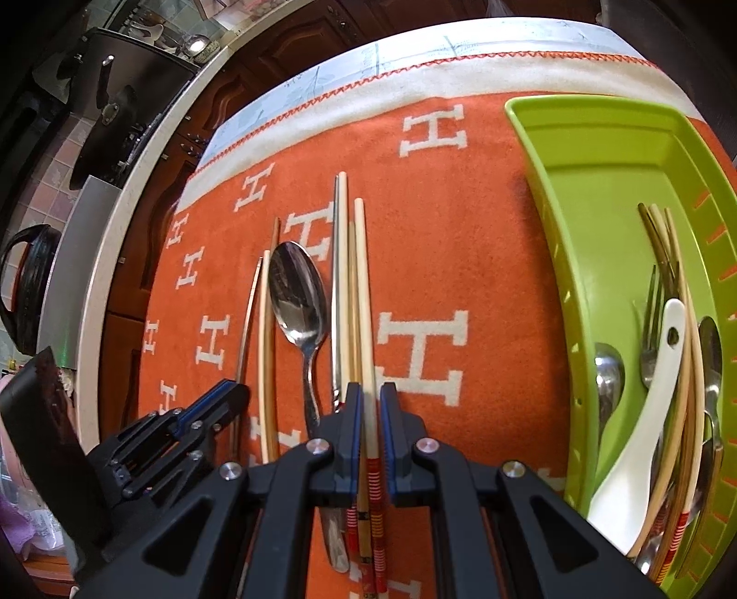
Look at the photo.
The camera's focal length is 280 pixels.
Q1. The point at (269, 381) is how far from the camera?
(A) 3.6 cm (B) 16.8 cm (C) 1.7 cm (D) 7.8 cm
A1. (B)

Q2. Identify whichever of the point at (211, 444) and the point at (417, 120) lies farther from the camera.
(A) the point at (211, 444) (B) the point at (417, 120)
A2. (B)

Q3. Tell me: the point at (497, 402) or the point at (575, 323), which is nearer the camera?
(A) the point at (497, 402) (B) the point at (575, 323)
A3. (B)

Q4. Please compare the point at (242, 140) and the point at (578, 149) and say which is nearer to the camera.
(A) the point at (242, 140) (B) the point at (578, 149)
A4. (B)

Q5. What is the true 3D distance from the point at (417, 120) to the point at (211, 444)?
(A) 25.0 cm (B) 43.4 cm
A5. (A)

